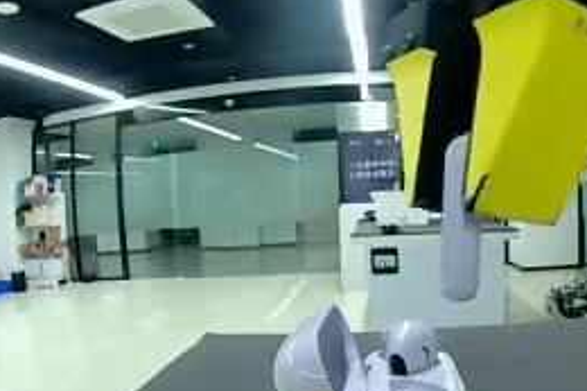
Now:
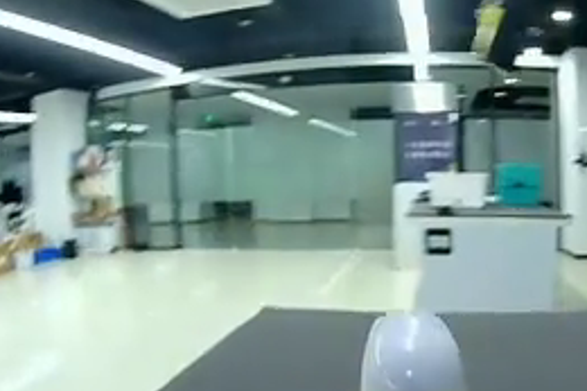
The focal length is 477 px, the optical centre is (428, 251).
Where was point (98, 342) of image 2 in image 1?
[50, 375]
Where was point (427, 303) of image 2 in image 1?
[377, 322]
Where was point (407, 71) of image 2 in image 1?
[352, 90]
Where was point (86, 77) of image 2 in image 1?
[33, 104]
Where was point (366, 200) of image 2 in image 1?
[312, 222]
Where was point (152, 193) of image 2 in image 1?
[98, 222]
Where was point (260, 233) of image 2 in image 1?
[207, 261]
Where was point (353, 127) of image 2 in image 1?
[297, 150]
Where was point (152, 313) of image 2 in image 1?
[102, 344]
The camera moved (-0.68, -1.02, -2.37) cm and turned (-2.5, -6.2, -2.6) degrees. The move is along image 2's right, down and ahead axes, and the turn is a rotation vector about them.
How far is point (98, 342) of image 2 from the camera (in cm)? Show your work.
In image 1: (50, 375)
Lens distortion: too large to triangulate
Depth ≈ 231.8 cm
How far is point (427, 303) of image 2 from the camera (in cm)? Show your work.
In image 1: (377, 322)
Lens distortion: small
With the camera's turn undone = (377, 322) rotated by (2.5, 6.2, 2.6) degrees = (426, 299)
Disparity in y = 299 - 303 = -4 px, too small to triangulate
Depth ≈ 280.9 cm
